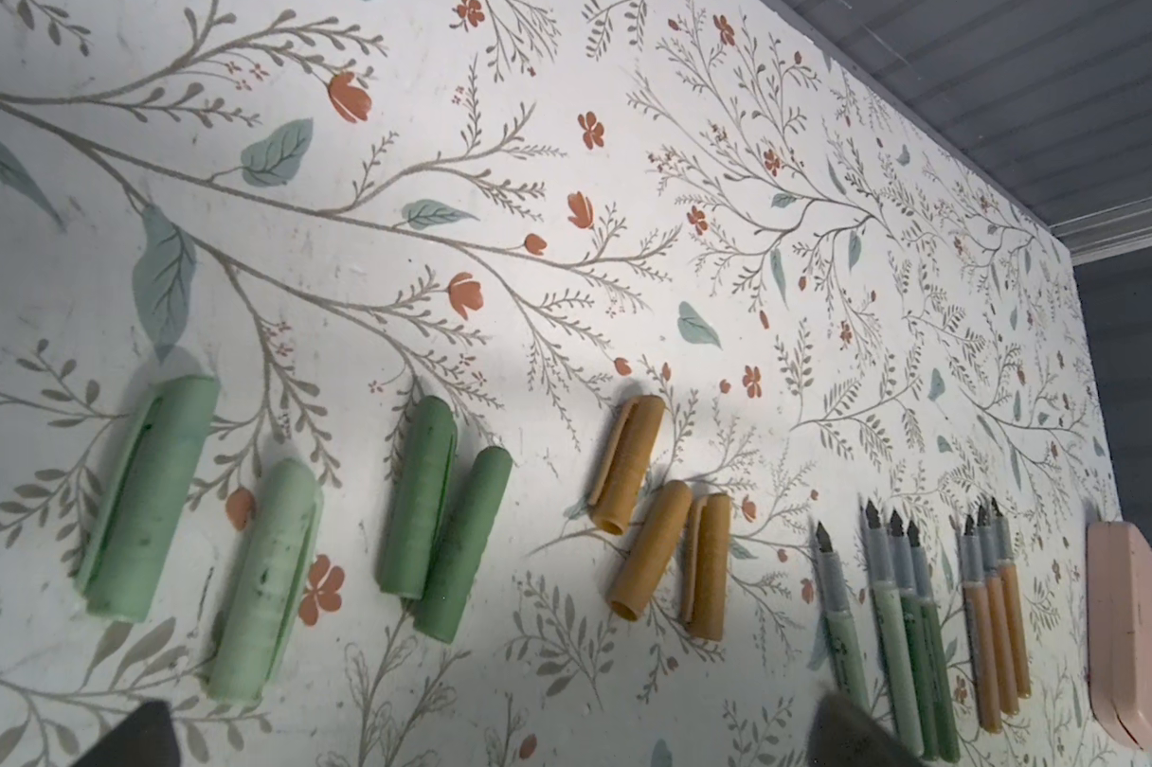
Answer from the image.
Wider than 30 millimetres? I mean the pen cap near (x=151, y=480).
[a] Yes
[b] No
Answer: b
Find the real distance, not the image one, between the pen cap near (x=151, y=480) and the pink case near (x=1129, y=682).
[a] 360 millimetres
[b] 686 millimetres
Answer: b
